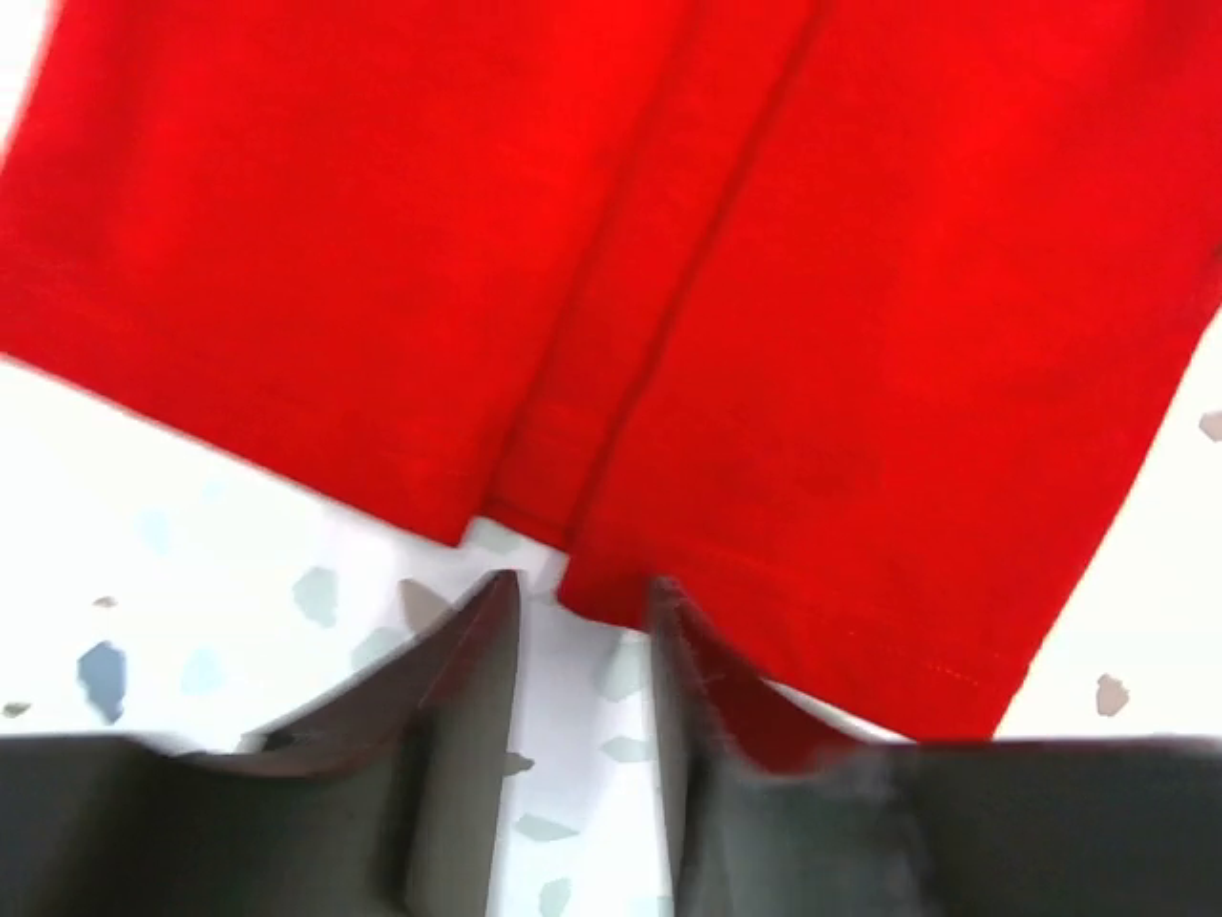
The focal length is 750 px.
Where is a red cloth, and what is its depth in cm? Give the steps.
Position in the image: (795, 306)
Edges: (42, 368), (1182, 368)
Size in the image = 1182 − 42 = 1140 px
Actual size ≈ 24.1 cm
Depth = focal length × actual size / size in the image = 750 × 24.1 / 1140 = 15.9 cm
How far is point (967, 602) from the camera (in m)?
0.168
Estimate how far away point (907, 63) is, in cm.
14.5
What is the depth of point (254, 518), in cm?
16.1
